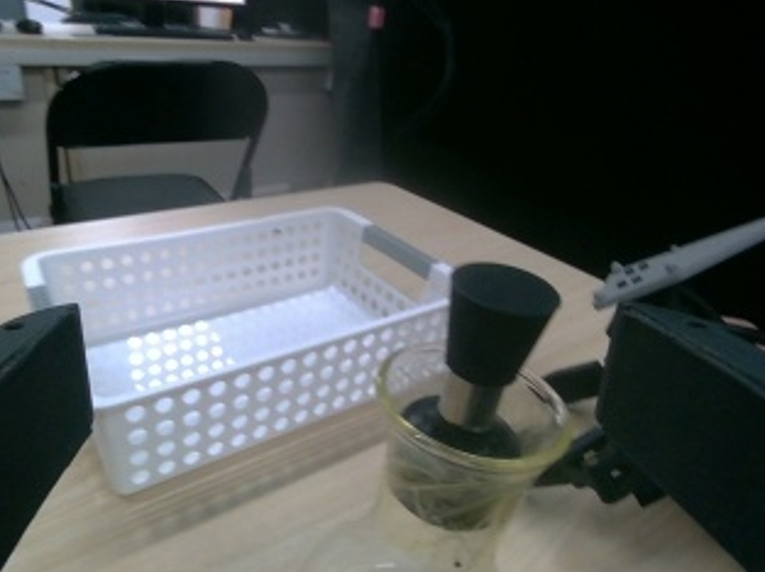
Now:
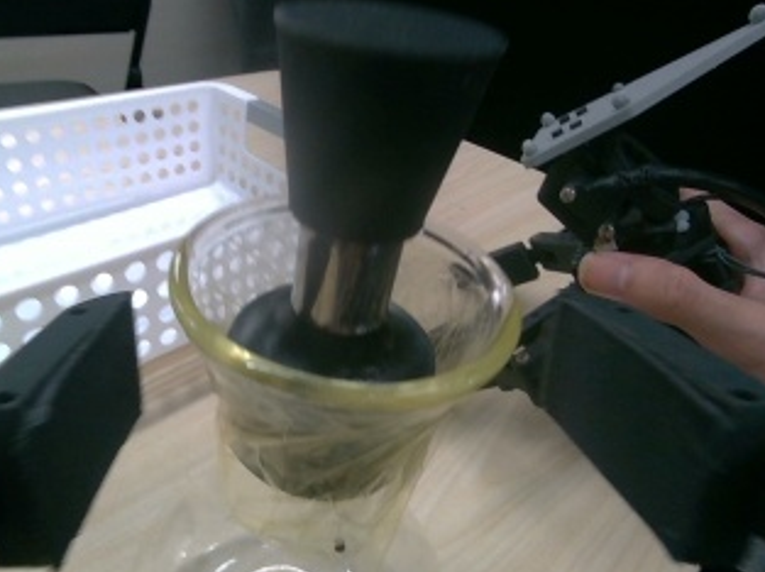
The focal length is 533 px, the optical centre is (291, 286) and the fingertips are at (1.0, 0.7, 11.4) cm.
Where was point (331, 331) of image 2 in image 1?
[461, 428]
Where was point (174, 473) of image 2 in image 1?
[306, 524]
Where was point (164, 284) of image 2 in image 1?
[305, 376]
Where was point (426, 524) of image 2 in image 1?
out of view
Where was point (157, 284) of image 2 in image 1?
[301, 375]
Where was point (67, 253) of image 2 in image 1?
[215, 340]
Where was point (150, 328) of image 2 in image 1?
[289, 409]
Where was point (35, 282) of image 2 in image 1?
[225, 370]
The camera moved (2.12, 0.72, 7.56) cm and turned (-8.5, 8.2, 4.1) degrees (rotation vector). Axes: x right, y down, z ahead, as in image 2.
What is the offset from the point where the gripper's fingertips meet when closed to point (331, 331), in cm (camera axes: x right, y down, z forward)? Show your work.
In image 1: (461, 428)
Lens distortion: small
With the camera's turn undone = (461, 428) rotated by (8.5, -8.2, -4.1) degrees = (383, 333)
Parallax in x = 383 - 331 = 52 px
Pixels from centre = 383 - 291 = 92 px
Depth = (focal length · move right - pixels from centre · move ahead) / parallax = (533 · 2.12 - 92 · 7.56) / 52 = (1129.96 - 695.52) / 52 = 434.44 / 52 = 8.4 cm
Right of the camera = (x - centre x) · depth / focal length = (331 - 291) · 8.4 / 533 = 0.6 cm
Down from the camera = (y - centre y) · depth / focal length = (331 - 286) · 8.4 / 533 = 0.7 cm
Offset = (right, down, depth) - fingertips = (0.6, 0.7, 8.4) - (1.0, 0.7, 11.4) = (-0.4, 0.0, -3.0) cm
Would closing now pinch that exact spot? maybe
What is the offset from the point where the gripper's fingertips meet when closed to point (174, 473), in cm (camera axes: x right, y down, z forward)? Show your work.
In image 1: (306, 524)
Lens distortion: small
With the camera's turn undone = (306, 524) rotated by (8.5, -8.2, -4.1) degrees = (244, 436)
Parallax in x = 244 - 174 = 70 px
Pixels from centre = 244 - 291 = -47 px
Depth = (focal length · move right - pixels from centre · move ahead) / parallax = (533 · 2.12 - (-47) · 7.56) / 70 = (1129.96 - (-355.32)) / 70 = 1485.28 / 70 = 21.2 cm
Right of the camera = (x - centre x) · depth / focal length = (174 - 291) · 21.2 / 533 = -4.7 cm
Down from the camera = (y - centre y) · depth / focal length = (473 - 286) · 21.2 / 533 = 7.4 cm
Offset = (right, down, depth) - fingertips = (-4.7, 7.4, 21.2) - (1.0, 0.7, 11.4) = (-5.7, 6.7, 9.8) cm
Would closing now pinch that exact spot? no
